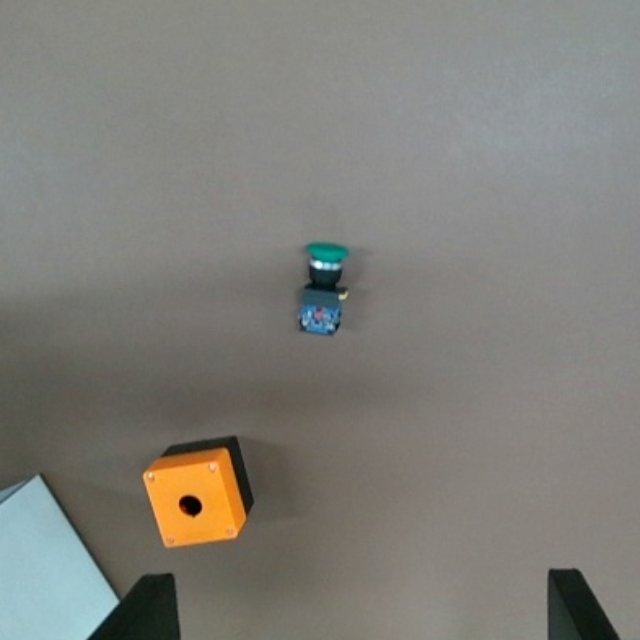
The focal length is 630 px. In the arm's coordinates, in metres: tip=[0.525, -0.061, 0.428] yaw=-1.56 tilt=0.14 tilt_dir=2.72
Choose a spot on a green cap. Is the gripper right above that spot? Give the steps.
Green cap: at (323, 251)
Going straight down, the gripper lands at: (415, 302)
Error right in the picture ≈ -0.078 m
Error up in the picture ≈ 0.050 m
Picture right, in the arm's axes = (cos(yaw), sin(yaw)) = (cos(-1.56), sin(-1.56)) = (0.011, -1.000)
Picture up, in the arm's axes = (-sin(yaw), cos(yaw)) = (1.000, 0.011)
Move = error right × picture right + error up × picture up = -0.078 × (0.011, -1.000) + 0.050 × (1.000, 0.011) = (0.049, 0.079) m
New position = tip + move = (0.525, -0.061) + (0.049, 0.079) = (0.574, 0.018) m
Distance to move = √(0.049² + 0.079²) = 0.093 m
Lined up (within 0.02 m)? 0.093 ≥ 0.02, so no
